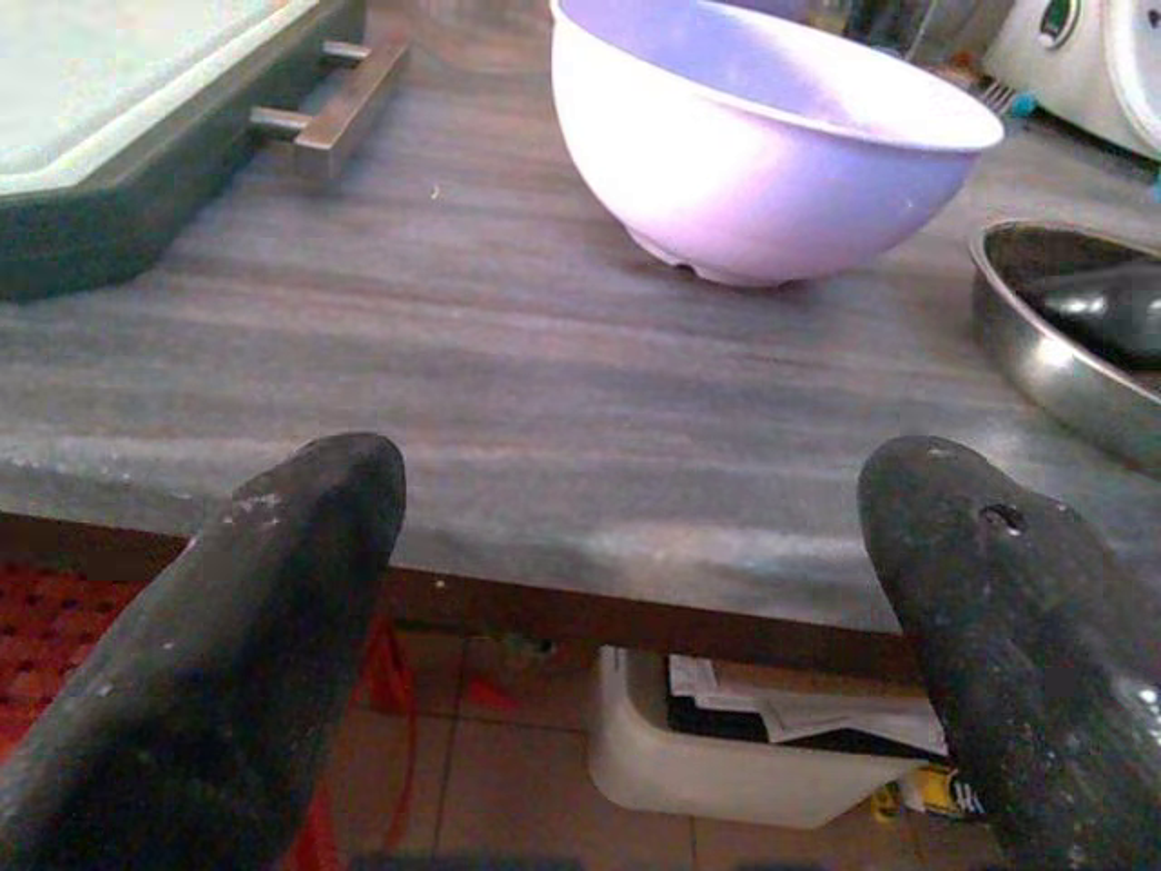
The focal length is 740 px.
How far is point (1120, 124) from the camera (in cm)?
49.2
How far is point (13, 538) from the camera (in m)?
0.142
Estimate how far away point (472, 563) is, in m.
0.145
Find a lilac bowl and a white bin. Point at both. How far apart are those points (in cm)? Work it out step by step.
Lilac bowl: pixel (762, 147), depth ≈ 18.0 cm
White bin: pixel (726, 744), depth ≈ 64.0 cm
Difference across the image ≈ 34.6 cm
Depth difference = 64.0 − 18.0 = 46.0 cm
Total distance = √(difference across the image² + depth difference²) = √(34.6² + 46.0²) = 57.6 cm
